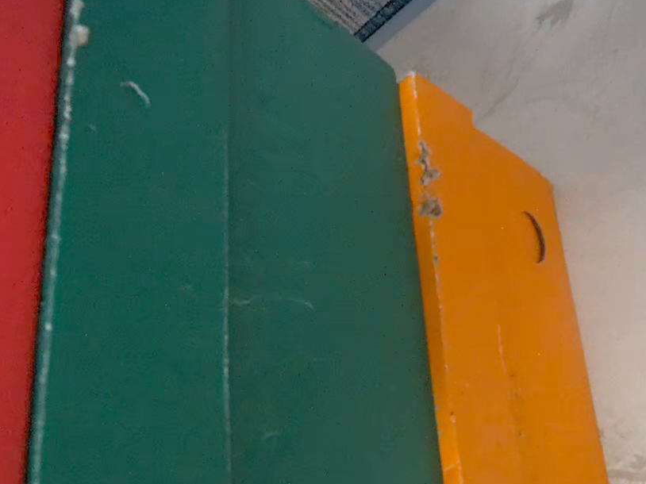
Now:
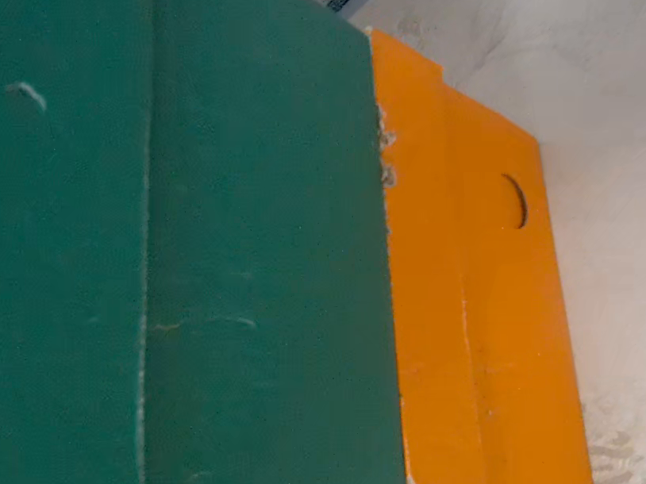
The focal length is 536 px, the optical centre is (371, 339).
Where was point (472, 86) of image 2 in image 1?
[484, 132]
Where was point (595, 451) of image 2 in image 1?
[614, 475]
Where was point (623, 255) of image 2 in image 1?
[636, 289]
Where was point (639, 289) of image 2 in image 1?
out of view
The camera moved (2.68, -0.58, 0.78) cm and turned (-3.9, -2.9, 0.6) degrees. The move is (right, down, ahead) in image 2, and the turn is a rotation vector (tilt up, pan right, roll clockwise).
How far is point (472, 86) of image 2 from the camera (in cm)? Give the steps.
Same point in image 1: (484, 132)
Lens distortion: small, but non-square pixels can throw off triangulation
Estimated depth: about 31.6 cm
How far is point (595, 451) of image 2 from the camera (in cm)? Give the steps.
Same point in image 1: (614, 475)
Lens distortion: small, but non-square pixels can throw off triangulation
Estimated depth: about 24.2 cm
